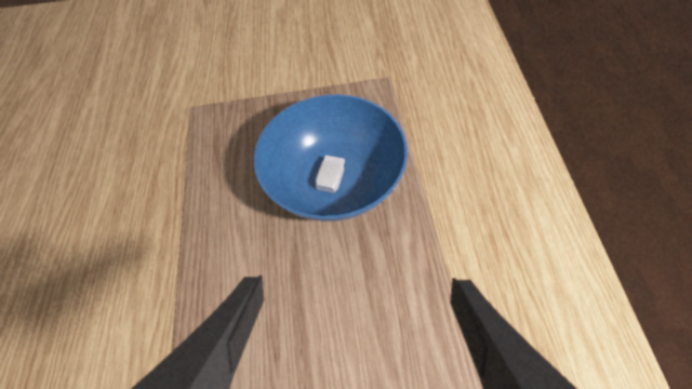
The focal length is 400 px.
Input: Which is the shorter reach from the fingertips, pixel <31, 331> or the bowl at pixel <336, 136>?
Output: The bowl at pixel <336, 136>.
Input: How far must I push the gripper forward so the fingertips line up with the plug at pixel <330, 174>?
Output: 0.309 metres.
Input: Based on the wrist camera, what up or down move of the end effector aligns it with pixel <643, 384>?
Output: 0.184 metres down.
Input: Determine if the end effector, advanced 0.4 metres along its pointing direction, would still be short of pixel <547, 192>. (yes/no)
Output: No.
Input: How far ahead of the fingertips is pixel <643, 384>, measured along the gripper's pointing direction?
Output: 0.157 metres.
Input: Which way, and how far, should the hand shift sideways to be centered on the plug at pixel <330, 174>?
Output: 0.031 metres to the left.
